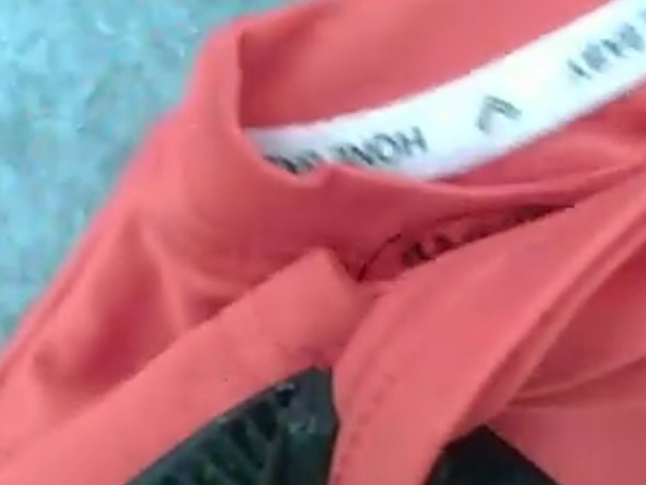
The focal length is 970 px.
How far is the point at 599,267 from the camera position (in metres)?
0.101

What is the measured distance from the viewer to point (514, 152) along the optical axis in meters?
0.123

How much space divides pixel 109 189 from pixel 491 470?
7.6 centimetres

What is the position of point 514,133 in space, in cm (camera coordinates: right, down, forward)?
(2.4, -1.4, 12.2)

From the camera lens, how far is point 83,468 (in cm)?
13.4

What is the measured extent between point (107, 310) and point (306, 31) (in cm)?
4.9

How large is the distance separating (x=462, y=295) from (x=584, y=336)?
0.054 ft

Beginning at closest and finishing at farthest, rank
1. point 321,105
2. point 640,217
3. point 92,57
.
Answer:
1. point 640,217
2. point 321,105
3. point 92,57

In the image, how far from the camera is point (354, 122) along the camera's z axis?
12.1 cm

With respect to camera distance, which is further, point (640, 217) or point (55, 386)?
point (55, 386)

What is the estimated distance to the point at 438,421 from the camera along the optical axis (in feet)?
0.336

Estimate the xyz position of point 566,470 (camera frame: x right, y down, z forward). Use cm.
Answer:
(3.2, 3.0, 12.5)

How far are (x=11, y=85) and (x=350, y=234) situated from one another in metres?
0.060

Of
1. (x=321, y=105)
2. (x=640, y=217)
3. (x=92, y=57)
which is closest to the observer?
(x=640, y=217)

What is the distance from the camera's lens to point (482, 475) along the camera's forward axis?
0.348ft

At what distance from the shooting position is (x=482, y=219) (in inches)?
4.86

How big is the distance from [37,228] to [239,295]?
0.038 metres

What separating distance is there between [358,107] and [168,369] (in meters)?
0.043

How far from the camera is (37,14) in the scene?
150 mm

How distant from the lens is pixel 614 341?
0.111m

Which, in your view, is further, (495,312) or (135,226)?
(135,226)

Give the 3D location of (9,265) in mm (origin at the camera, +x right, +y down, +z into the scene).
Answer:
(-47, 3, 155)

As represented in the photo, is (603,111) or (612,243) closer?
(612,243)
